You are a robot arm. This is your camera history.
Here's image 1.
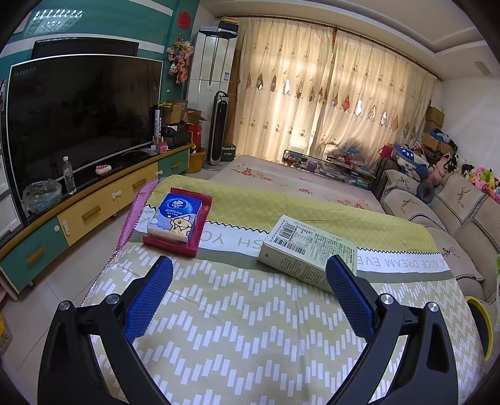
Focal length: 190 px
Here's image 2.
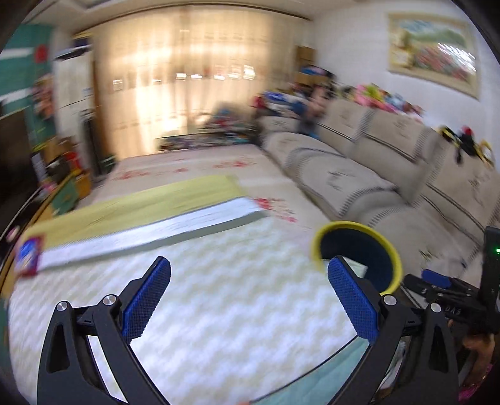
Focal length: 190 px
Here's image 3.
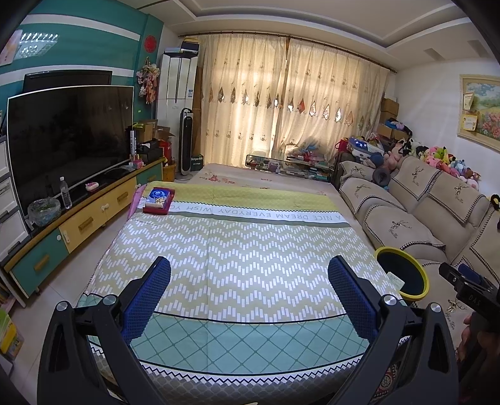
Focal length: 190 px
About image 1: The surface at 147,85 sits 1.38 metres from the camera.
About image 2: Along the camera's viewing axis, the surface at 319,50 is 2.07 metres out.
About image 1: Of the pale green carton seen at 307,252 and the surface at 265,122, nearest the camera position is the pale green carton seen at 307,252.
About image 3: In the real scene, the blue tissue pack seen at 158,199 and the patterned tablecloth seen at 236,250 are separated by 0.26 metres, point to point.
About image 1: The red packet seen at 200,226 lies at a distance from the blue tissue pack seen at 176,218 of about 0.04 metres.
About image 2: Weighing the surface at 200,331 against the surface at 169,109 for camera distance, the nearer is the surface at 200,331.
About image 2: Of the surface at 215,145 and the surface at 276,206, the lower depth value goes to the surface at 276,206.
